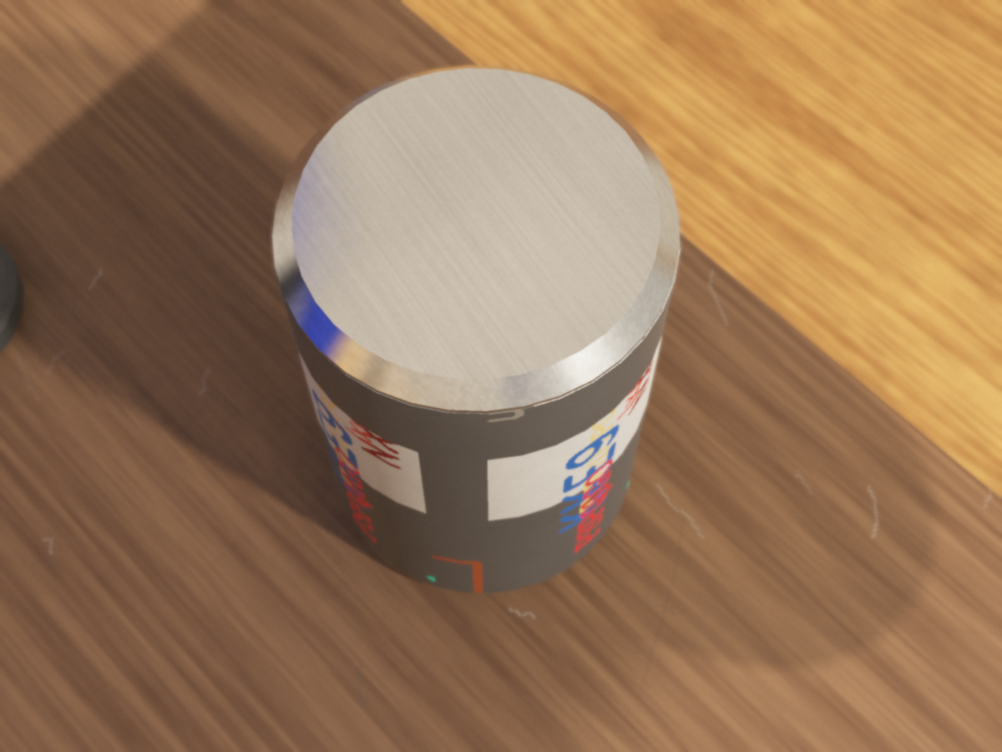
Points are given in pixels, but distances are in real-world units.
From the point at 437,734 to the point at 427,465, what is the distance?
0.282ft

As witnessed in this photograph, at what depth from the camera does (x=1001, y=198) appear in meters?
1.324

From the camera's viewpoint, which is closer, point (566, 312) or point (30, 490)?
point (566, 312)

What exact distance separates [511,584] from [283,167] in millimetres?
140

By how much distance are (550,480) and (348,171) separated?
0.071 m

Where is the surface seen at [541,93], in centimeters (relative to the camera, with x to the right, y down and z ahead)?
(0.8, -5.3, 25.7)

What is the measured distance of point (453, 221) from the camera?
0.801ft

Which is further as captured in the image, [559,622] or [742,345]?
[742,345]

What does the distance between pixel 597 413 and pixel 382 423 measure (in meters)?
0.039

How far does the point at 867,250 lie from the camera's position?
129.8 cm

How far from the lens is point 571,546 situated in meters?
0.311

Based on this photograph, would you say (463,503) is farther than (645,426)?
No

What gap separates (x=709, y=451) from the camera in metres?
0.344

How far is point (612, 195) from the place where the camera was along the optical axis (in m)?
0.247

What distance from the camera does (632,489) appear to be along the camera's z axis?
1.113 feet

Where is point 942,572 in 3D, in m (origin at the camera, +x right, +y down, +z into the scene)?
(0.106, 0.047, 0.330)

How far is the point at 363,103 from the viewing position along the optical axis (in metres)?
0.256
